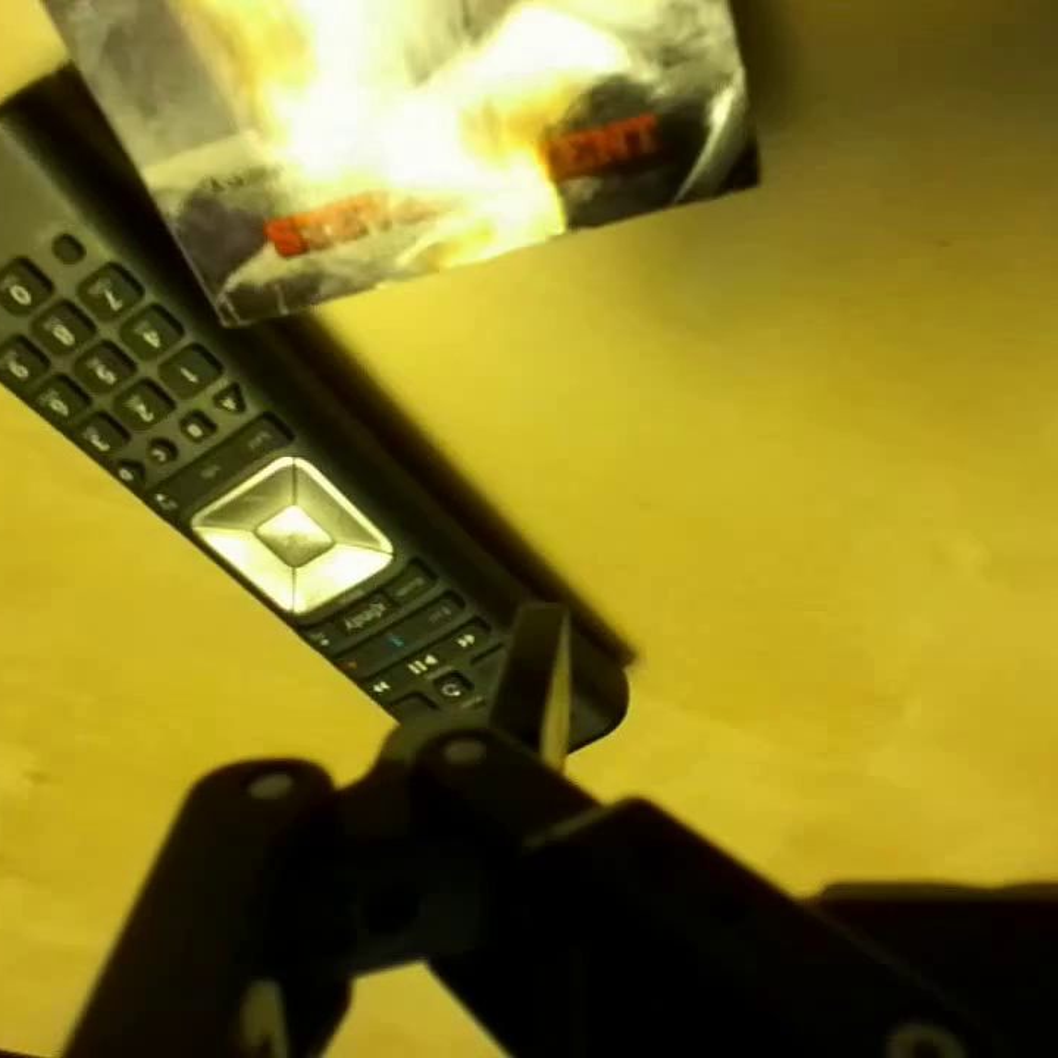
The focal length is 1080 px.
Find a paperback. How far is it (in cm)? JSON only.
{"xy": [419, 163], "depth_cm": 18.3}
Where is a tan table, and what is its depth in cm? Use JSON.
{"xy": [994, 441], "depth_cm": 25.7}
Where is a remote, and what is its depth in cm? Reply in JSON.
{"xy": [249, 441], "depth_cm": 21.6}
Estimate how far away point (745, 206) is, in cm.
22.0
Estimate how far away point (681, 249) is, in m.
0.225
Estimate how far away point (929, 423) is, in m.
0.253
